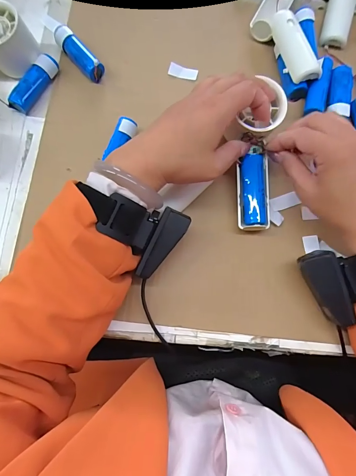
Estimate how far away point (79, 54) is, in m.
0.349
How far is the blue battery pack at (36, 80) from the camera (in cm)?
35.0
